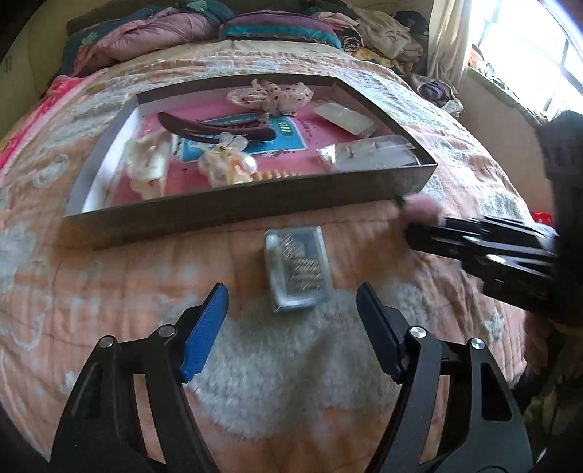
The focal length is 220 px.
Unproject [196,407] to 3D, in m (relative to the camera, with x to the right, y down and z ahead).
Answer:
(-0.049, 0.092, 0.083)

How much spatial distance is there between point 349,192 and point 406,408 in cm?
14.0

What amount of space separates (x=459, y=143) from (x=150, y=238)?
1.488ft

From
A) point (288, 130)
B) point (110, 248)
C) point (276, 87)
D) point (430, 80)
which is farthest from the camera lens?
point (430, 80)

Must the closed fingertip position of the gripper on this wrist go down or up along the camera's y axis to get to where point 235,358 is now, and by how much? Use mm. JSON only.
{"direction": "down", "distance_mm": 33}

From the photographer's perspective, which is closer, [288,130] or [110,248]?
[110,248]

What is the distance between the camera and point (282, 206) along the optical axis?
0.483 ft

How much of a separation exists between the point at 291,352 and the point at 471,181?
31.2 cm

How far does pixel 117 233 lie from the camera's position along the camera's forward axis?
116 mm

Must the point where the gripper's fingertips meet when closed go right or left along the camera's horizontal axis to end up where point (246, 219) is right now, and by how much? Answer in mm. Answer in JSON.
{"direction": "left", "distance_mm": 29}

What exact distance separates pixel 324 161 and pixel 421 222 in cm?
9.4

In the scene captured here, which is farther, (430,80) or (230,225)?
(430,80)

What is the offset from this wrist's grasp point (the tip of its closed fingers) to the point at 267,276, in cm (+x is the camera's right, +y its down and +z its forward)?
(-1.4, -0.8, 0.0)

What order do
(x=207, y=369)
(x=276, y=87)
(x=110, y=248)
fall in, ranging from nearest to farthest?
(x=207, y=369), (x=110, y=248), (x=276, y=87)

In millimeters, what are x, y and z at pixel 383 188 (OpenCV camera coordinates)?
(73, -34, 164)

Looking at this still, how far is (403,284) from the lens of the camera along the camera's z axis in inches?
5.52

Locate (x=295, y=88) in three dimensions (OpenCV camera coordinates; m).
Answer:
(0.006, -0.174, 0.234)

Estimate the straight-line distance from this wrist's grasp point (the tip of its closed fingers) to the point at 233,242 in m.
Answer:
0.047

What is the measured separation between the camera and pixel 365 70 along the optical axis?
1.695 feet

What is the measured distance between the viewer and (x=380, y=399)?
9.6cm

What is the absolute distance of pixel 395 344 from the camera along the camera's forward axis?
0.219 ft

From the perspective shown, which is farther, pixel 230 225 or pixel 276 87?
pixel 276 87

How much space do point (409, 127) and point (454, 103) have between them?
128.9 centimetres

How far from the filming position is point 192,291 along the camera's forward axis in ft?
0.388

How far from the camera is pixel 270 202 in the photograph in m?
0.141

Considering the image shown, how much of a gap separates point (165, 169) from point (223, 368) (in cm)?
14.7

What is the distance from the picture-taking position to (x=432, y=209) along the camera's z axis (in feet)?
0.424
